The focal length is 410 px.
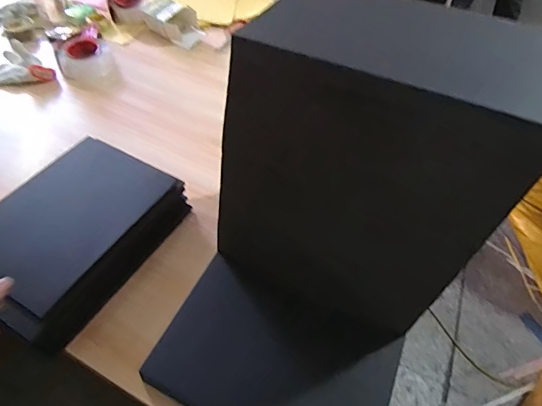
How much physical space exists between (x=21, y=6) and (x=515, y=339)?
1939 millimetres

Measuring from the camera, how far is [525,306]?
5.549 feet

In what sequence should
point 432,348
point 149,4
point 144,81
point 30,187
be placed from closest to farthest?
point 30,187
point 144,81
point 149,4
point 432,348

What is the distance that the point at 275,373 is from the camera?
532mm

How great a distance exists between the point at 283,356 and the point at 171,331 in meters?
0.153

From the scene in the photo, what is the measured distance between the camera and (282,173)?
0.541 metres

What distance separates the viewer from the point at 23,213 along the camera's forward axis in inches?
24.07

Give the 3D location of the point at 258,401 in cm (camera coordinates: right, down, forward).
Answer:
(-1.7, 25.2, 52.1)

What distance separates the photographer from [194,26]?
1.092 meters

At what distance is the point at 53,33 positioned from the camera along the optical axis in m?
1.055

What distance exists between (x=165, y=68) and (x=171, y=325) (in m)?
0.699

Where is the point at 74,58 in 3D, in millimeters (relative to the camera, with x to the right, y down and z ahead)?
(-482, -354, 967)

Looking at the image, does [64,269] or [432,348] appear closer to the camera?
[64,269]

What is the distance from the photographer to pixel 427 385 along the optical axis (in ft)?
4.554

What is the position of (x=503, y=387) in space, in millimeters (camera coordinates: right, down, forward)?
(763, 613, 1423)

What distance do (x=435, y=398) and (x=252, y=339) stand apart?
1.084 m

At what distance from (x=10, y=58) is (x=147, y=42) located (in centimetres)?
35.1

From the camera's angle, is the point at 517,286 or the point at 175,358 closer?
the point at 175,358

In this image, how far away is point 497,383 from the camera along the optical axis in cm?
143.0

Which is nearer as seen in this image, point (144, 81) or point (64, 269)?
point (64, 269)

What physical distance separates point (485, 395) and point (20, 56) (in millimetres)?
1669

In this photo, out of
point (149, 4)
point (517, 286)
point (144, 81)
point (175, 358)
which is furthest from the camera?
point (517, 286)

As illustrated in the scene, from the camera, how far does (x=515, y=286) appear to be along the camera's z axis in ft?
5.702
